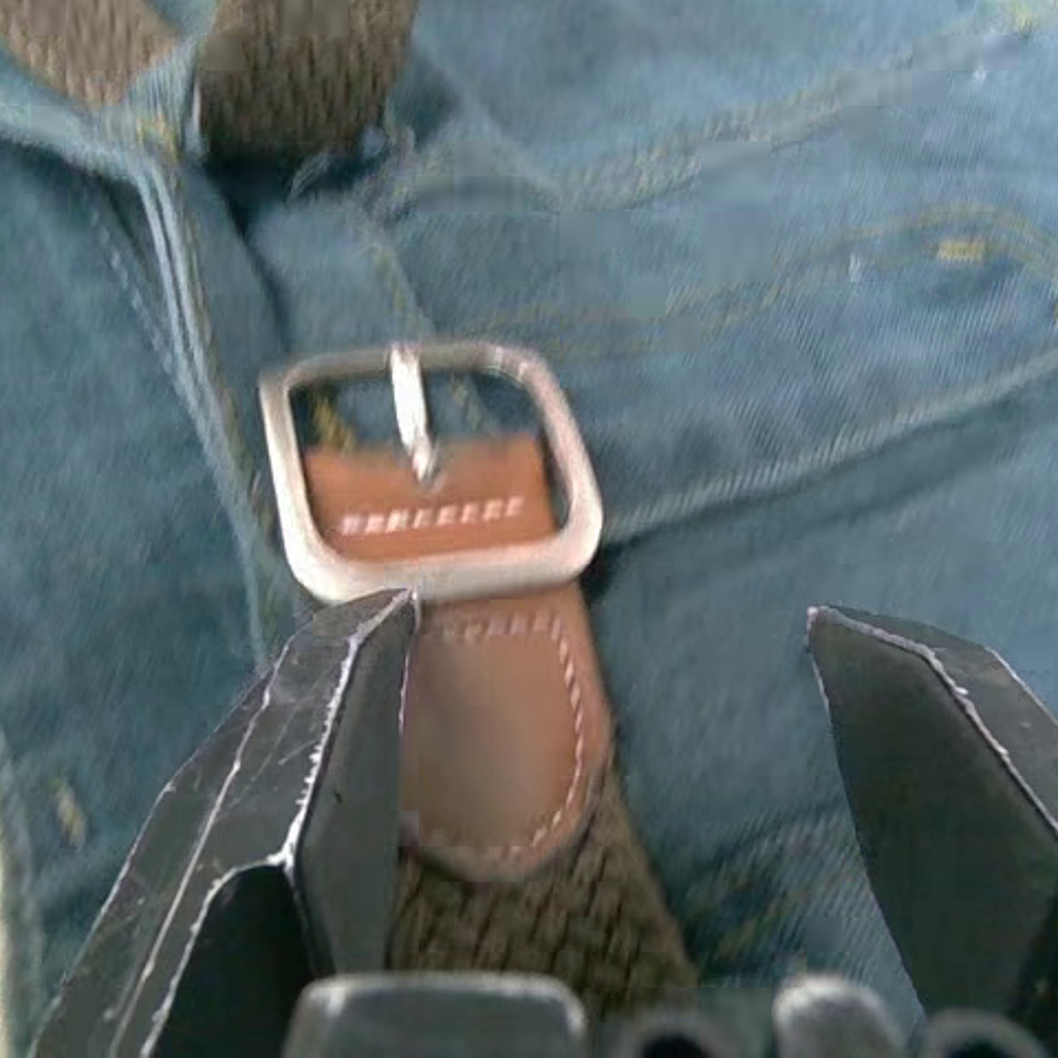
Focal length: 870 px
The breadth of the silver buckle at (x=519, y=567) is about 1.6 inches.
The silver buckle at (x=519, y=567) sits 4.3 inches from the camera.
